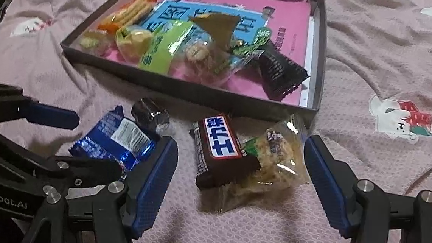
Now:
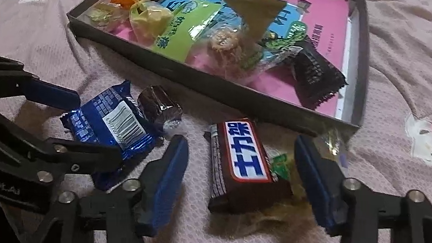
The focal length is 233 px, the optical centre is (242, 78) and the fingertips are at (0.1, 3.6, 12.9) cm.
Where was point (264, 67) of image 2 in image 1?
[233, 71]
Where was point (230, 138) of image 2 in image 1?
[208, 130]
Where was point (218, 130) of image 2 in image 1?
[199, 126]
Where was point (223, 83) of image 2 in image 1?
[201, 88]
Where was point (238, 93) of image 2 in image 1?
[214, 95]
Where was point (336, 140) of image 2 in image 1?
[296, 123]
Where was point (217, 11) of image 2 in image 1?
[190, 27]
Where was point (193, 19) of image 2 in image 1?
[170, 37]
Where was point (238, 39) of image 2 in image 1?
[208, 50]
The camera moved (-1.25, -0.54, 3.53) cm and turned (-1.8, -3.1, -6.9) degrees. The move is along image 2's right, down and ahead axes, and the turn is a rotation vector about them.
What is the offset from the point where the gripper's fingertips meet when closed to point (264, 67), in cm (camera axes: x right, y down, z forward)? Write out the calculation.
In image 1: (233, 71)
Lens distortion: small
Without the rotation = (233, 71) rotated by (1.8, 3.1, 6.9) degrees = (247, 63)
Disparity in x = 247 - 264 = -17 px
Pixels from centre = 247 - 242 = 5 px
Depth = (focal length · move right - pixels from centre · move ahead) / disparity = (233 · (-1.25) - 5 · 3.53) / (-17) = (-291.25 - 17.65) / (-17) = -308.9 / (-17) = 18.2 cm
Right of the camera = (x - centre x) · depth / focal length = (264 - 242) · 18.2 / 233 = 1.7 cm
Down from the camera = (y - centre y) · depth / focal length = (67 - 78) · 18.2 / 233 = -0.9 cm
Offset = (right, down, depth) - fingertips = (1.7, -0.9, 18.2) - (0.1, 3.6, 12.9) = (1.6, -4.5, 5.3) cm
Between the fingers? no
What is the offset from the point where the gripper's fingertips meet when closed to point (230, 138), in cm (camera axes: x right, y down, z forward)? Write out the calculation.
In image 1: (208, 130)
Lens distortion: small
Without the rotation = (208, 130) rotated by (1.8, 3.1, 6.9) degrees = (215, 118)
Disparity in y = 118 - 138 = -20 px
Pixels from centre = 118 - 78 = 40 px
Depth = (focal length · move down - pixels from centre · move ahead) / disparity = (233 · (-0.54) - 40 · 3.53) / (-20) = (-125.82 - 141.2) / (-20) = -267.02 / (-20) = 13.4 cm
Right of the camera = (x - centre x) · depth / focal length = (230 - 242) · 13.4 / 233 = -0.7 cm
Down from the camera = (y - centre y) · depth / focal length = (138 - 78) · 13.4 / 233 = 3.5 cm
Offset = (right, down, depth) - fingertips = (-0.7, 3.5, 13.4) - (0.1, 3.6, 12.9) = (-0.8, -0.1, 0.5) cm
Between the fingers? yes
